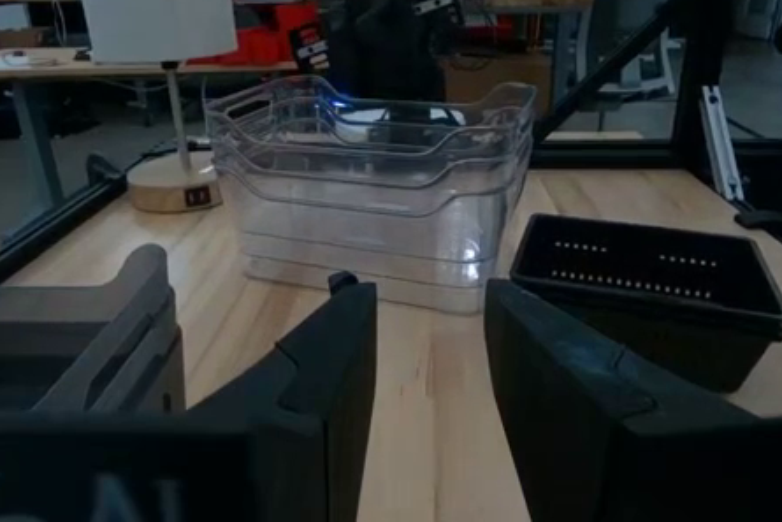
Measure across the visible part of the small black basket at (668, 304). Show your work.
Actual size ~ 17.1 cm
Opposite edges: (532, 216), (781, 340)
Apparent size = sqrt((781 - 532)**2 + (340 - 216)**2) = 278 px
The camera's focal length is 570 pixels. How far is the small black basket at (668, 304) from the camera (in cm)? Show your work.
Distance = focal length * actual size / apparent size = 570 * 17.1 / 278 = 35.1 cm
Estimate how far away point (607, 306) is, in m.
0.34
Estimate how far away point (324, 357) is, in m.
0.07
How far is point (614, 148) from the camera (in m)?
0.77
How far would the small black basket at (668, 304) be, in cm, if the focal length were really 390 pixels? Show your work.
Distance = focal length * actual size / apparent size = 390 * 17.1 / 278 = 24.0 cm
